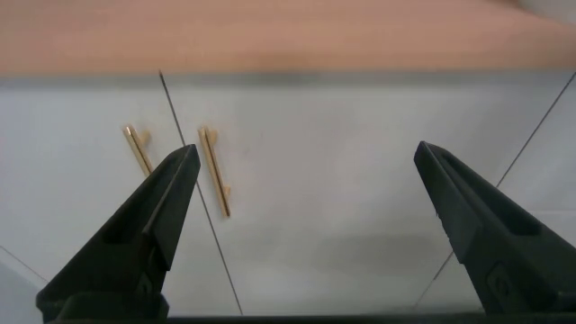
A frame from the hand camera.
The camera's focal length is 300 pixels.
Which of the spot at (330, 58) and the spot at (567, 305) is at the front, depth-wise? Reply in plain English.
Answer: The spot at (567, 305), I think.
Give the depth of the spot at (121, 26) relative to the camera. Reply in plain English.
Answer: Estimated at 29.3 cm.
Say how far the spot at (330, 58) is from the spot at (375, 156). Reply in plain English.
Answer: I'd say 14.3 cm.
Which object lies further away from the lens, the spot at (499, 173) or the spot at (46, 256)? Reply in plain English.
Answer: I'd go with the spot at (46, 256).
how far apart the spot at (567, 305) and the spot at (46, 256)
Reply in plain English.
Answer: It's about 70.0 cm.
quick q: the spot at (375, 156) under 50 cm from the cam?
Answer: Yes.
